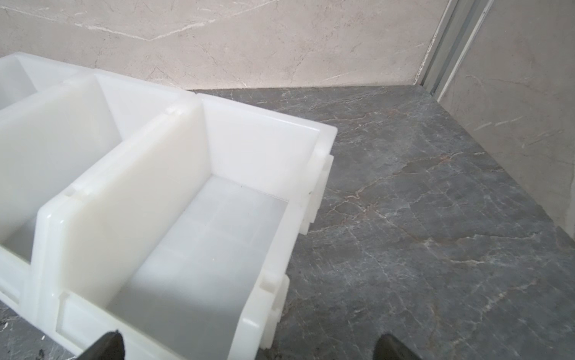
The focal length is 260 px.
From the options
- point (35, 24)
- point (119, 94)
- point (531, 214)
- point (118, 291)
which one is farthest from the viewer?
point (35, 24)

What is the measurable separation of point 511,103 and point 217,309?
1.367ft

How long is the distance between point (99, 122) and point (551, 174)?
1.567 ft

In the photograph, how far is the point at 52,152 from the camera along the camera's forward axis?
0.20m

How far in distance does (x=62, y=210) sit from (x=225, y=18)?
343 millimetres

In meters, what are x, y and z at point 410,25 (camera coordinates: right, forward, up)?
(0.174, 0.423, 0.210)

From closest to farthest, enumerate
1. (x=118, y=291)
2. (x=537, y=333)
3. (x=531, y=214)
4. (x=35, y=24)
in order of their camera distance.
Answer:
1. (x=118, y=291)
2. (x=537, y=333)
3. (x=531, y=214)
4. (x=35, y=24)

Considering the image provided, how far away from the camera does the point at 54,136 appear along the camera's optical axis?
20.3 cm

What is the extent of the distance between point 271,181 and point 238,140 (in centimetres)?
4.5

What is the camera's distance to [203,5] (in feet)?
1.18

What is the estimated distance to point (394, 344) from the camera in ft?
0.28

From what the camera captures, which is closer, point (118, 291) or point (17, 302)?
point (17, 302)

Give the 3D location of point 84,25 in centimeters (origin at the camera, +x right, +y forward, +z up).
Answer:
(-29.4, 34.5, 21.0)

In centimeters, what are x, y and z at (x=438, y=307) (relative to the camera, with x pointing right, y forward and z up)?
(10.4, 19.4, -8.5)

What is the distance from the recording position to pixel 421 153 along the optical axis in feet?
1.05

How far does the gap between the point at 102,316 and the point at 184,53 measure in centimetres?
37.5

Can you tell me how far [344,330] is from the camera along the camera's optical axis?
0.568ft

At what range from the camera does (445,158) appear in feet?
1.04

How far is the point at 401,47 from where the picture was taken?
0.44 metres

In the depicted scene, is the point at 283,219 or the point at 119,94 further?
the point at 119,94

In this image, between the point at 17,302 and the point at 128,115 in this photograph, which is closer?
the point at 17,302

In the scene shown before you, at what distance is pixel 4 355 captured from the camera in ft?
0.43

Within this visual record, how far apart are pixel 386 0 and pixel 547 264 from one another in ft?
1.13
